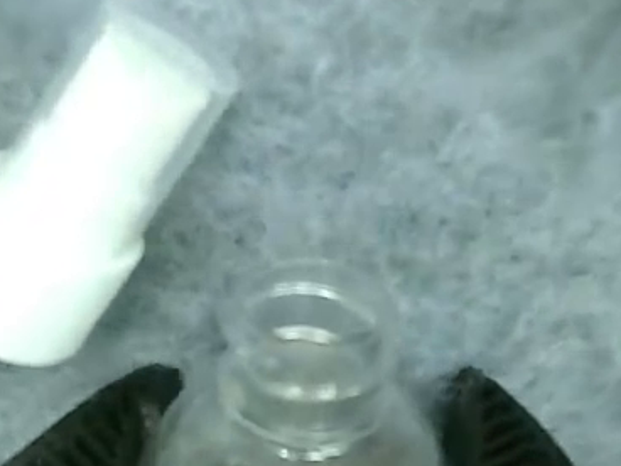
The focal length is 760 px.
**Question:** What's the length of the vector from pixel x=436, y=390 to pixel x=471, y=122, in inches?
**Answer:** Around 1.6 in.

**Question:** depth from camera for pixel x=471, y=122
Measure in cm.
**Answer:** Depth: 9.8 cm.

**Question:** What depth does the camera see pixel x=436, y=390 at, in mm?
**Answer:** Depth: 116 mm.

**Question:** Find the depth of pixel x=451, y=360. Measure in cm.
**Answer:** About 11.4 cm from the camera.

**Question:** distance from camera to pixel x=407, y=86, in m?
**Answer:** Around 0.096 m.

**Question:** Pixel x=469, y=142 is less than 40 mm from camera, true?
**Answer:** no

